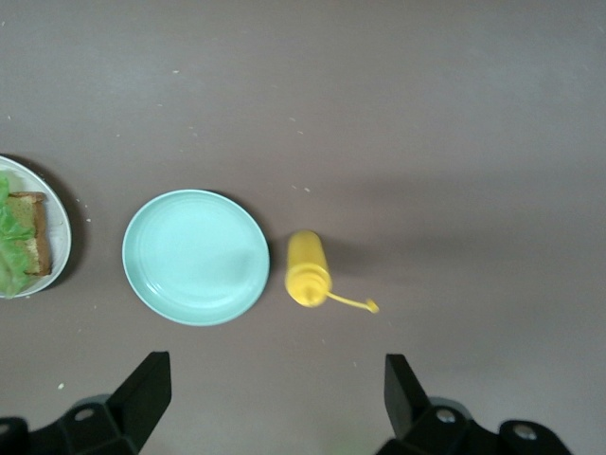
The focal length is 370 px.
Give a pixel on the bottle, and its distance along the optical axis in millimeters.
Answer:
[308,269], 387 millimeters

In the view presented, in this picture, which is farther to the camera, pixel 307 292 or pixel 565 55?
pixel 565 55

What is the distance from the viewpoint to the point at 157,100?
469mm

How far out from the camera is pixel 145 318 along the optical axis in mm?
553

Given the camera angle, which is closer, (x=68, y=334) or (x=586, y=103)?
(x=586, y=103)

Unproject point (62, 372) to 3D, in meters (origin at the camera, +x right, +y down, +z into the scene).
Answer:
(-0.382, 0.226, 0.573)

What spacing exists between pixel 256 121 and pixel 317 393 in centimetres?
43.8

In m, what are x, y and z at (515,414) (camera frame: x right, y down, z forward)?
(0.364, 0.322, 0.628)

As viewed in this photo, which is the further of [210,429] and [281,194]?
[210,429]

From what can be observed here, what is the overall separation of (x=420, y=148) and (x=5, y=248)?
22.28 inches

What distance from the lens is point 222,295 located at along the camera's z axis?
538mm

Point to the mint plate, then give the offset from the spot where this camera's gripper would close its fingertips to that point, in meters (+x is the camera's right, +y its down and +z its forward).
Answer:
(195, 256), offset (-0.146, -0.020, 0.359)

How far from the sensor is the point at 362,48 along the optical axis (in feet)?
1.513

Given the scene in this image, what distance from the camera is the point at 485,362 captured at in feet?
1.957

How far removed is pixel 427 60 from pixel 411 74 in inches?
1.03

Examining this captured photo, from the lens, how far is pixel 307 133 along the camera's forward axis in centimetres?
48.7

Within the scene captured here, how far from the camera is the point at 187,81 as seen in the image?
46.4 centimetres

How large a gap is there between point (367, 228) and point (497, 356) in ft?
1.033

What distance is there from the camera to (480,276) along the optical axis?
553 mm
